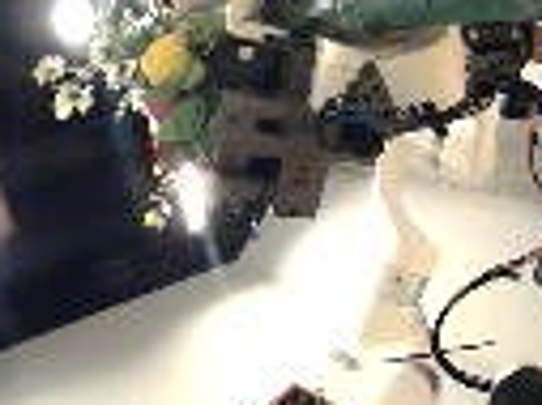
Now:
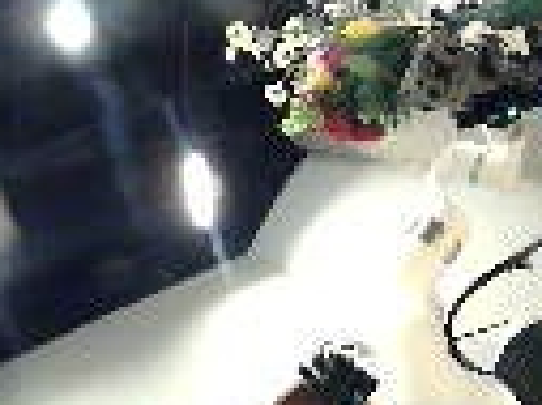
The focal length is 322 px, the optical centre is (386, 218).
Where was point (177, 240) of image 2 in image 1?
[172, 244]
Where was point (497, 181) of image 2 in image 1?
[488, 195]
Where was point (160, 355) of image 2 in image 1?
[148, 358]
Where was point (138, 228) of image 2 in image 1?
[134, 229]
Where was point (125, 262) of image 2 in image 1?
[120, 262]
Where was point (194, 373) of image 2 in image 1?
[181, 377]
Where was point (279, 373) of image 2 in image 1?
[266, 379]
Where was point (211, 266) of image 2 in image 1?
[204, 271]
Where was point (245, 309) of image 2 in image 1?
[235, 315]
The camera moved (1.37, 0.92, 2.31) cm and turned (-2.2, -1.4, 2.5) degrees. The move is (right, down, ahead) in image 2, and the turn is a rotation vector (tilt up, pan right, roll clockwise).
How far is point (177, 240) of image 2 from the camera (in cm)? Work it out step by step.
Same point in image 1: (172, 244)
Lens distortion: too large to triangulate
Depth by eye ≈ 242.9 cm
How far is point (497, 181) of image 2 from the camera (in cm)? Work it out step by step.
Same point in image 1: (488, 195)
Lens distortion: small
Corrected for the turn = (488, 195) rotated by (2.2, 1.4, -2.5) degrees = (496, 178)
Parallax in y = 178 − 181 = -3 px, too small to triangulate
Depth by eye ≈ 56.4 cm
